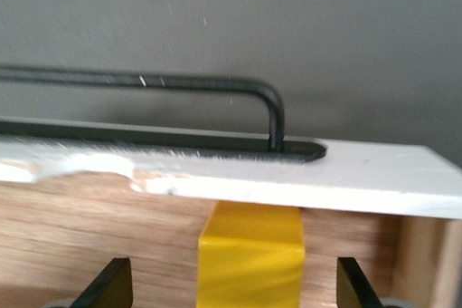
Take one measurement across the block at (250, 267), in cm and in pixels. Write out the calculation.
True span: about 4.4 cm
Opposite edges: (198, 263), (302, 272)
Span in the image = sqrt((302 - 198)^2 + (272 - 263)^2) = 104 px
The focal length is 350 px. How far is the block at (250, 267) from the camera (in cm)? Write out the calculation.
Distance from the camera = focal length * true span / span in the image = 350 * 4.4 / 104 = 14.8 cm
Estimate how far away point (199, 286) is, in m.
0.148
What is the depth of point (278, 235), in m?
0.151
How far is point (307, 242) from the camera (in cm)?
21.1
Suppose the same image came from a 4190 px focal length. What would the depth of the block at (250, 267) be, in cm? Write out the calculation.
Distance from the camera = focal length * true span / span in the image = 4190 * 4.4 / 104 = 177.3 cm
